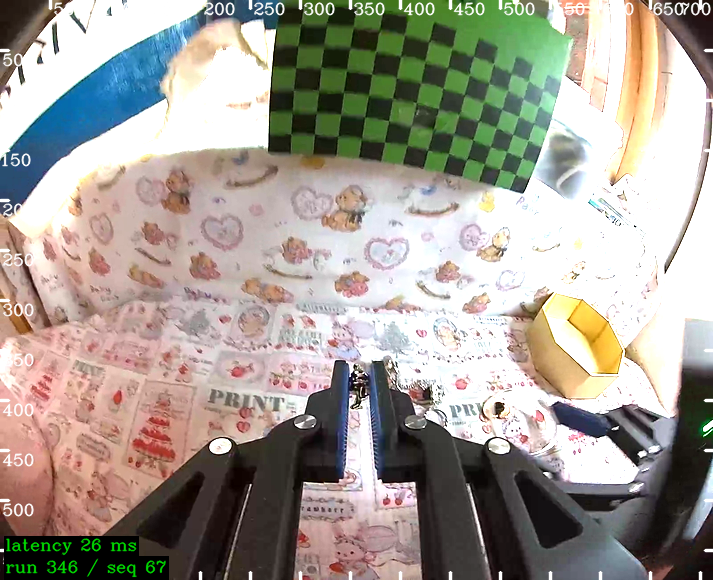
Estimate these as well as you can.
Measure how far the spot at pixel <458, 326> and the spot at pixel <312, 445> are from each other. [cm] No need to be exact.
21 cm.
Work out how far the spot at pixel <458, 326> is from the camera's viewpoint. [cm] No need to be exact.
25 cm.
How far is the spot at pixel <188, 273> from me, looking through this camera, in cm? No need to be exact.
21 cm.
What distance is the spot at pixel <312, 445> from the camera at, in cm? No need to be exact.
7 cm.
